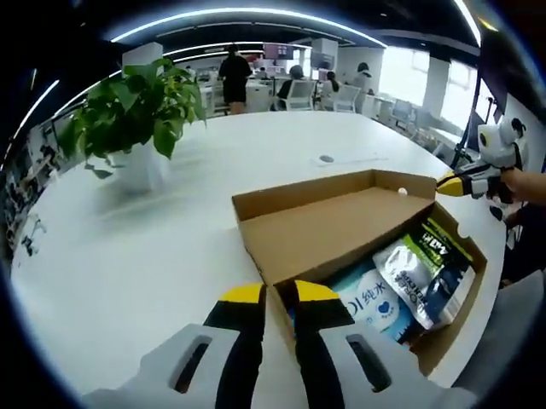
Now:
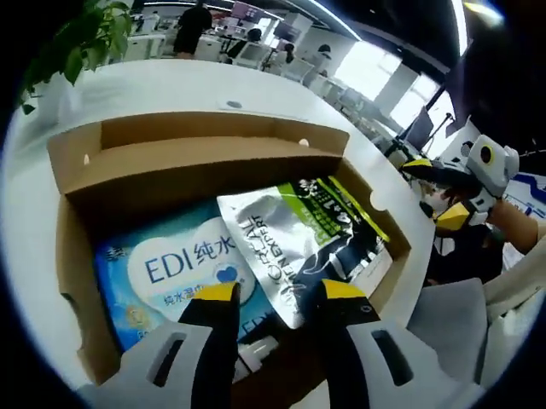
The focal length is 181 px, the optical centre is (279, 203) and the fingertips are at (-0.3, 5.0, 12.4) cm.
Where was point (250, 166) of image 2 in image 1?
[386, 233]
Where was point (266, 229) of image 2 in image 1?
[404, 272]
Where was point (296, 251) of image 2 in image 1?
[422, 282]
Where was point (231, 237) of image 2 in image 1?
[384, 282]
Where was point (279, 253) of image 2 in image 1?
[414, 286]
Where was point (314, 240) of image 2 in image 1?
[430, 272]
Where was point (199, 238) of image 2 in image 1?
[363, 287]
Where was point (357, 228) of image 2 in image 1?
[452, 256]
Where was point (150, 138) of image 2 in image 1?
[281, 208]
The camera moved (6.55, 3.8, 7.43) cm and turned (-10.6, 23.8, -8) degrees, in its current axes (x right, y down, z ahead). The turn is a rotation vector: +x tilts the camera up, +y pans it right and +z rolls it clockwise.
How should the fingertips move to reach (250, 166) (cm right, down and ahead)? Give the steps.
Match in image 1: (386, 233)
Lens distortion: too large to triangulate
Depth by eye ~ 14.6 cm
Right of the camera = (x - centre x) * depth / focal length = (250 - 279) * 14.6 / 181 = -2.3 cm
Down from the camera = (y - centre y) * depth / focal length = (166 - 203) * 14.6 / 181 = -3.0 cm
From the fingertips = (right, down, depth) - fingertips = (-2.3, -3.0, 14.6) - (-0.3, 5.0, 12.4) = (-2.0, -8.0, 2.2) cm
If I closed now, would that point be between the fingertips? no
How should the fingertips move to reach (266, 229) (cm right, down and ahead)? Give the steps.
Match in image 1: (404, 272)
Lens distortion: too large to triangulate
Depth by eye ~ 14.4 cm
Right of the camera = (x - centre x) * depth / focal length = (266 - 279) * 14.4 / 181 = -1.0 cm
Down from the camera = (y - centre y) * depth / focal length = (229 - 203) * 14.4 / 181 = 2.1 cm
From the fingertips = (right, down, depth) - fingertips = (-1.0, 2.1, 14.4) - (-0.3, 5.0, 12.4) = (-0.7, -2.9, 2.0) cm
If I closed now, would that point be between the fingertips? no
